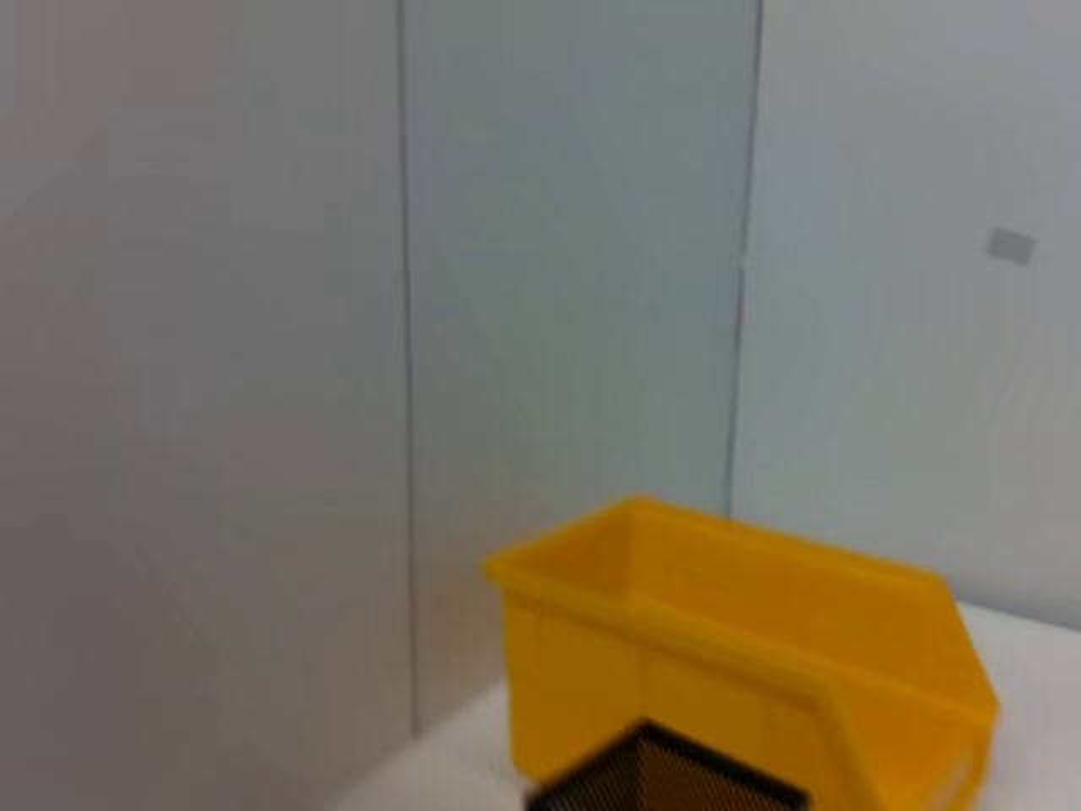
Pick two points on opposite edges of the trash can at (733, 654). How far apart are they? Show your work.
Real size ≈ 23.4 cm
Edge pixels: (505, 654), (975, 654)
Apparent size = 975 − 505 = 470 px
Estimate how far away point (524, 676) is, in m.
0.53
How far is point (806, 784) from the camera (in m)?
0.44
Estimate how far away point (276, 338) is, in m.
0.47
